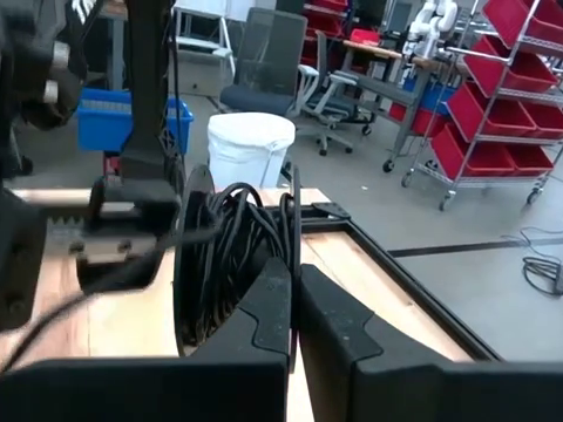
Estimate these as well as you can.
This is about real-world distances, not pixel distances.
distance from the point at x=506, y=290 to the point at x=209, y=258 is roughly 2.49 metres
As far as I can tell, the point at x=506, y=290 is 2.20 metres from the camera.
Looking at the point at x=209, y=258 and the point at x=488, y=233, the camera sits closer to the point at x=209, y=258.
Checking the point at x=502, y=158 against the point at x=276, y=318, the one with less depth is the point at x=276, y=318.
In camera coordinates, the point at x=291, y=211 has a depth of 0.12 metres.
The point at x=548, y=225 has a depth from the camera of 3.19 metres.
The distance separating the point at x=291, y=211 and the point at x=502, y=158 is roughly 3.53 metres.
The estimated distance from the point at x=548, y=225 to the point at x=276, y=318 is 3.80 metres.
